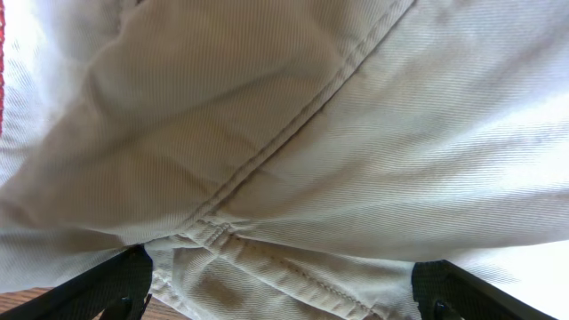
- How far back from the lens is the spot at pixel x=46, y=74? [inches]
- It's 3.2 inches away.
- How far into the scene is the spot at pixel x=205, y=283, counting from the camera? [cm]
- The camera is 10.3 centimeters from the spot at pixel x=205, y=283.
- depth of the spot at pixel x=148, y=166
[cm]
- Around 8.6 centimeters.
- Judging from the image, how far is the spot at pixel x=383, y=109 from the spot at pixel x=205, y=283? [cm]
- Roughly 8.4 centimeters in a straight line.
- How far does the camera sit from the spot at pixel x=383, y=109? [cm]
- Roughly 7.9 centimeters.
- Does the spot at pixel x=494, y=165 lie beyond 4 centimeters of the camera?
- yes
